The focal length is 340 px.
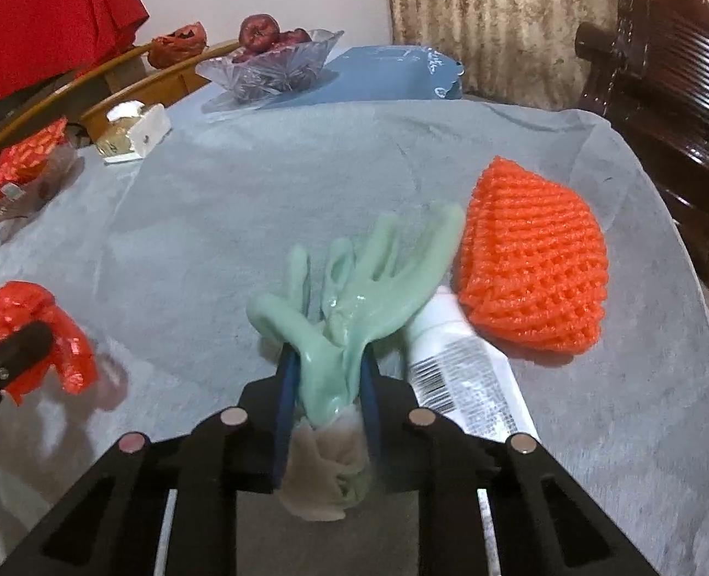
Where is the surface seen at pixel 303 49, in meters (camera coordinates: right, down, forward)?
(-0.069, -0.351, 0.399)

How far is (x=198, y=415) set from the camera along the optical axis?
141 mm

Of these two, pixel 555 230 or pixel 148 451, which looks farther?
pixel 555 230

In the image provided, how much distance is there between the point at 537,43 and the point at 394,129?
5.982 feet

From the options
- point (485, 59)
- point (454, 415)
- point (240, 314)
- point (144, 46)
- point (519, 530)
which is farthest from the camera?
point (485, 59)

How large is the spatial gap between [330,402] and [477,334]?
69 mm

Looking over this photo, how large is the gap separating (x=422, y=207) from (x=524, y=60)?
1947 millimetres

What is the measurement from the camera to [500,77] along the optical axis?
1588 mm

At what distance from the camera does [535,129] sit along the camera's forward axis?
262 mm

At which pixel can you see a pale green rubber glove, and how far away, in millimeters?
[354, 297], 124 millimeters

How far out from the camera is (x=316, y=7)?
1425 millimetres

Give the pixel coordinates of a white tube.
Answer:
(464, 380)

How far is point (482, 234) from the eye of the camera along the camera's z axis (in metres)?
0.152

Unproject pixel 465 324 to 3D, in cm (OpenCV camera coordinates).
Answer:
(4.6, 1.5, 13.4)

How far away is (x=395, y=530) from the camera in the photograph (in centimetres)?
10.1

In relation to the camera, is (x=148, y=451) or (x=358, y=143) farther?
(x=358, y=143)

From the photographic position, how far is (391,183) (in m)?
0.245

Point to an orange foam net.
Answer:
(530, 264)

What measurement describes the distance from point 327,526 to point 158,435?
0.306ft

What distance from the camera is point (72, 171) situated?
45.8 cm
